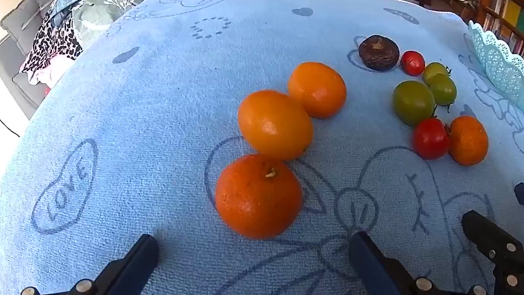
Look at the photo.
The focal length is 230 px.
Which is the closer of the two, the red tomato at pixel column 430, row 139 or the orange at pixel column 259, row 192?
orange
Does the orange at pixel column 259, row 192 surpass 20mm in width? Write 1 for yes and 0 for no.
1
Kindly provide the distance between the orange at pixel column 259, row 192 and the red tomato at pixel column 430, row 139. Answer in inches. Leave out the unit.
4.8
